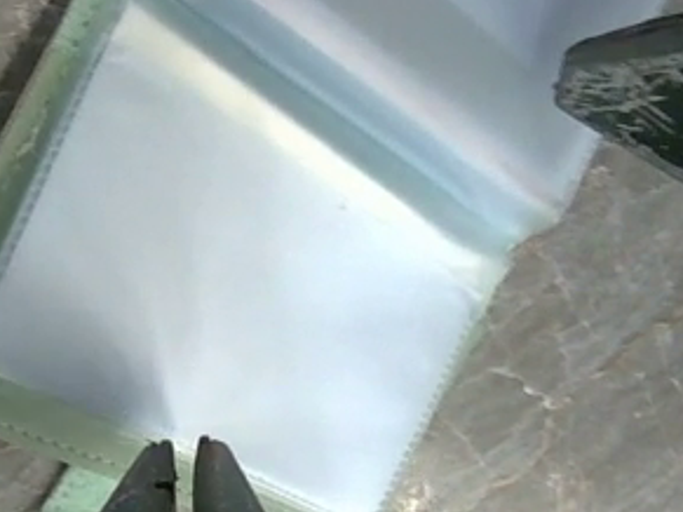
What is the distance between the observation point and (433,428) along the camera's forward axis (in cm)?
20.6

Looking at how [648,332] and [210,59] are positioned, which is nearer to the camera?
[210,59]

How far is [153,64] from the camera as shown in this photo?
14.4 centimetres

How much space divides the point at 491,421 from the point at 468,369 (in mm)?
17

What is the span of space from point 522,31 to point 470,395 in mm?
79

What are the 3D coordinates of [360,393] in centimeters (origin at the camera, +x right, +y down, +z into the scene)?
(0.3, 2.6, 17.7)

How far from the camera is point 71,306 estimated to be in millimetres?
144

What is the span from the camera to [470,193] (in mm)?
180

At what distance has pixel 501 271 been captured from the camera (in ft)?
0.650

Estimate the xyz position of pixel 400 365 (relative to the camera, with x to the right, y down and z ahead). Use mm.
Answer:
(11, 21, 182)

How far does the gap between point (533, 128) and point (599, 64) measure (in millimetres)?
24

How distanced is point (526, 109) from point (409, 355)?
0.050m

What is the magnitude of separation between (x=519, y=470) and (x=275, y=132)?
4.45 inches

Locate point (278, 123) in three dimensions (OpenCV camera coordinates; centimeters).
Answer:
(-1.1, -2.2, 15.7)

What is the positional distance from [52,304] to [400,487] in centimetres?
9.8

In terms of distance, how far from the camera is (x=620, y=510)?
0.252m

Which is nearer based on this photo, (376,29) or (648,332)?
(376,29)

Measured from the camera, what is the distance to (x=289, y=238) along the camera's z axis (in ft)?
0.530

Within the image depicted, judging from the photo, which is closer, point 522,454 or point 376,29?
point 376,29

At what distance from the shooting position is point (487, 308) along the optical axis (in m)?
0.199

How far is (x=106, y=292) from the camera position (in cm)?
14.6
